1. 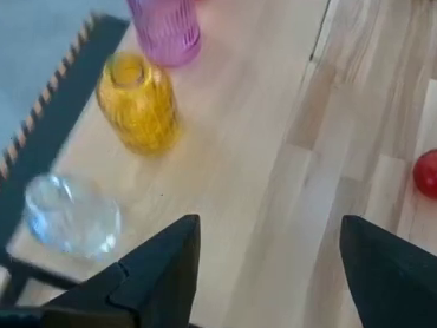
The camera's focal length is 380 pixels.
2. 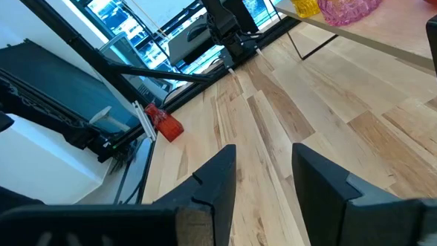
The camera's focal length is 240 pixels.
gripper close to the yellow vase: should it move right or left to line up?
Right
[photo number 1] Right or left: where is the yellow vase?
Left
